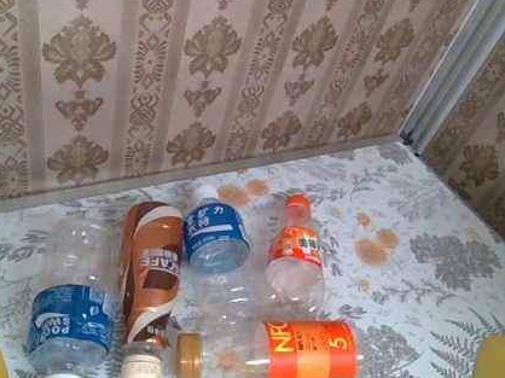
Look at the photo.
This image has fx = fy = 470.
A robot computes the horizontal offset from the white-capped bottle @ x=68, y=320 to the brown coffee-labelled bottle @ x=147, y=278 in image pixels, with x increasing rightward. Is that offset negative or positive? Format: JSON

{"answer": "positive"}

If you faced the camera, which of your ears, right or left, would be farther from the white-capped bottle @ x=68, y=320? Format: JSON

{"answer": "left"}

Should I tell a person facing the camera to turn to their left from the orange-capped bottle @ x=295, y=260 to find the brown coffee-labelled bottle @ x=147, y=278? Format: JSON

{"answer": "no"}

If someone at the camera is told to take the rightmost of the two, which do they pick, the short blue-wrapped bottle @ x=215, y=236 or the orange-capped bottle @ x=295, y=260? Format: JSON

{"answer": "the orange-capped bottle"}

